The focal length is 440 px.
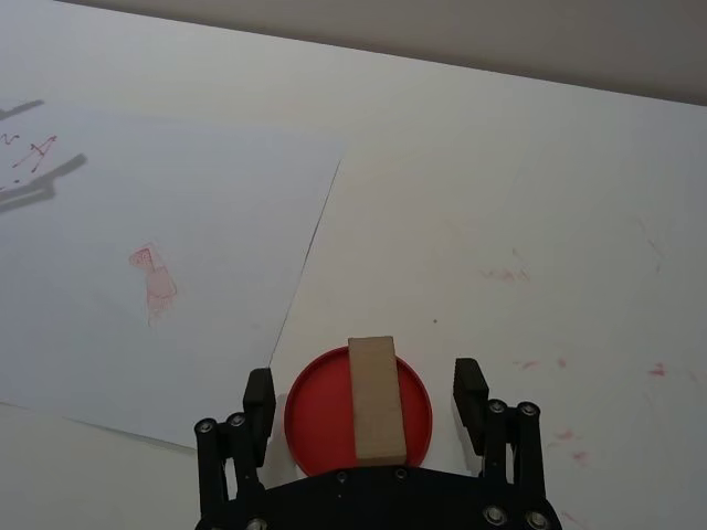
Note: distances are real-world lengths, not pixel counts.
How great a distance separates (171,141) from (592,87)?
316 millimetres

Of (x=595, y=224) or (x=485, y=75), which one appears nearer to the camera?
(x=595, y=224)

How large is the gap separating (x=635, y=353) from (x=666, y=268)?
0.06 metres

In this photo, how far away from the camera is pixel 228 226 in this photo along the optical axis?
0.826 ft

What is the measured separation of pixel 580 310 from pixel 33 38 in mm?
451

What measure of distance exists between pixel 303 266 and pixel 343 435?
9.5 centimetres

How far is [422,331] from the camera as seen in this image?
0.21 metres

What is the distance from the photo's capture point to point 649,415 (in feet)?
0.63

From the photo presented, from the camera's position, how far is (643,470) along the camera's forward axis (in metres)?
0.18

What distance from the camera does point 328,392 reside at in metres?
0.18

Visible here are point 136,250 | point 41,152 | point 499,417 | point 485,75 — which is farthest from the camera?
point 485,75

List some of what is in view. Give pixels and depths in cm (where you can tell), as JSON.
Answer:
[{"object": "red dish", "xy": [312, 414], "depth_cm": 18.0}, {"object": "stamp", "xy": [375, 401]}]

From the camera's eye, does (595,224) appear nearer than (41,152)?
Yes

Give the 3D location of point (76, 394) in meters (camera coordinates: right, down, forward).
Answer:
(-0.130, 0.060, 0.200)

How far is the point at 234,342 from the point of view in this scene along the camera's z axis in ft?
0.70

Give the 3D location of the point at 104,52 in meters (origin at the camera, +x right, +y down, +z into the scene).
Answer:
(-0.200, -0.170, 0.342)

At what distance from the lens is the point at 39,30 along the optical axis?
14.06 inches

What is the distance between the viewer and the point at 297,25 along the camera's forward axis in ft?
1.18
